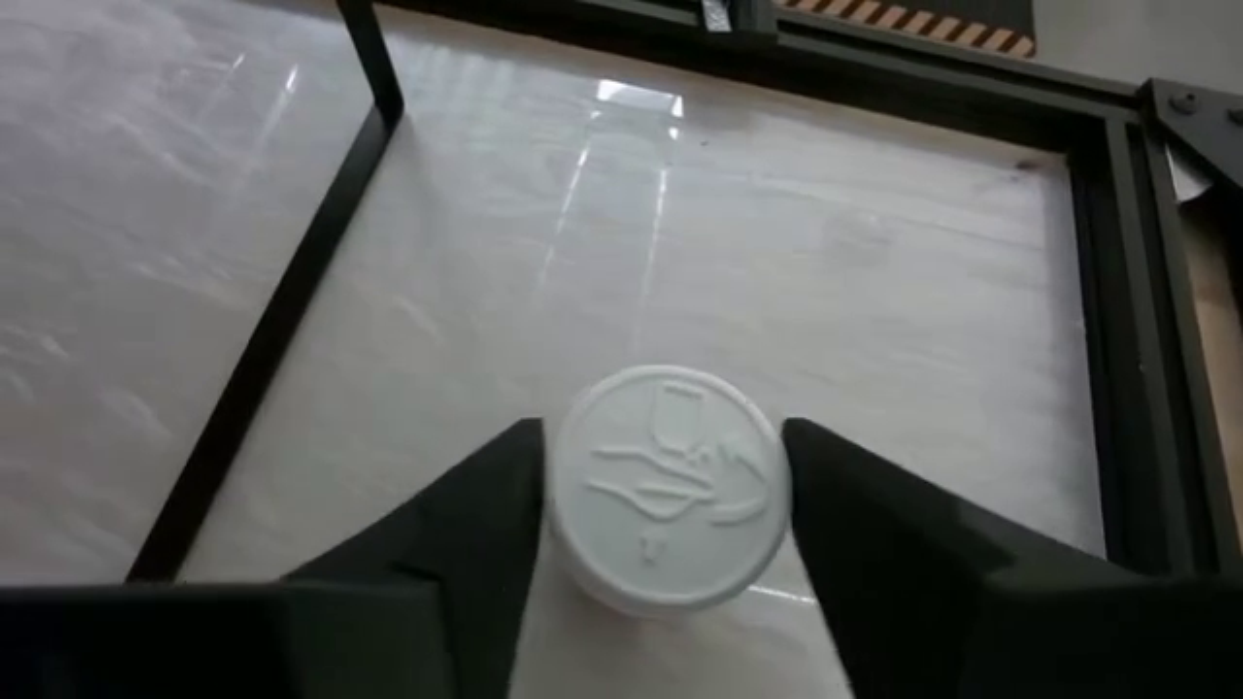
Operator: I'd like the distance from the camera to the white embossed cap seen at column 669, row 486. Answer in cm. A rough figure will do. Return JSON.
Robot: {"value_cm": 9}
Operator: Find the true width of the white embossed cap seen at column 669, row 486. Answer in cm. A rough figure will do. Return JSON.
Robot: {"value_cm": 4}
